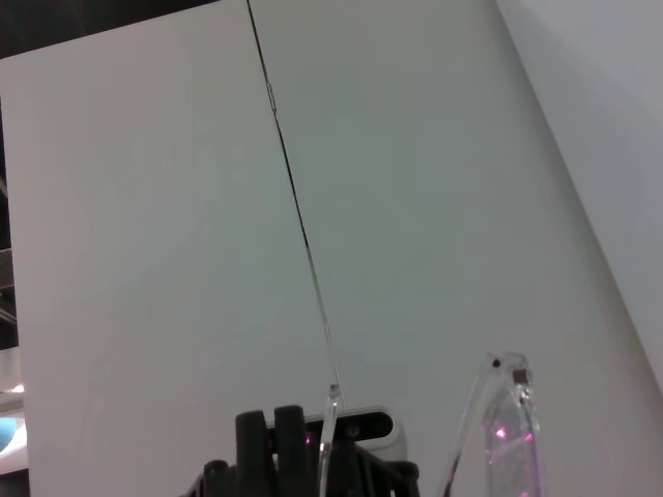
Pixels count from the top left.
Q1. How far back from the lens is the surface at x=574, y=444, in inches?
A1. 28.5 in or so.

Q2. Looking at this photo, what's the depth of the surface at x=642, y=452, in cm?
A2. The depth is 71.6 cm.

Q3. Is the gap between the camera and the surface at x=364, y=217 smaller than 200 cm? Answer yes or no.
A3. yes

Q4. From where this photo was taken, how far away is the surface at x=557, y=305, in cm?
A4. Roughly 77.4 cm from the viewpoint.

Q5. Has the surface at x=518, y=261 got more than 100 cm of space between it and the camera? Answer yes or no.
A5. no

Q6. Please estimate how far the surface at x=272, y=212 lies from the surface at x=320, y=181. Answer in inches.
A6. I get 3.0 in.

